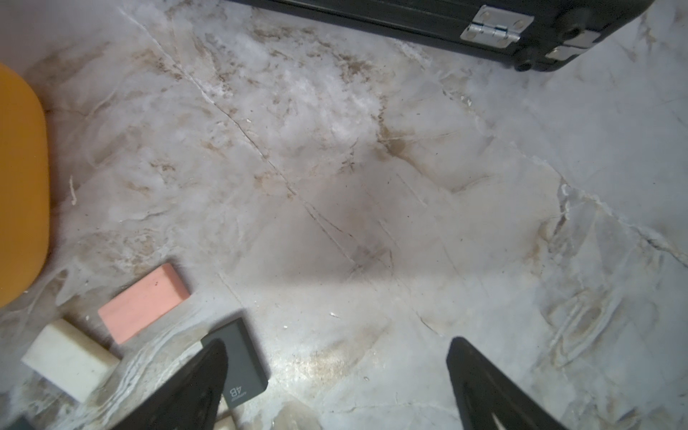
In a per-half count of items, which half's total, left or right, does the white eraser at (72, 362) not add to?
Right

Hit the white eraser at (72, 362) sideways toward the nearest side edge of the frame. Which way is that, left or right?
Left

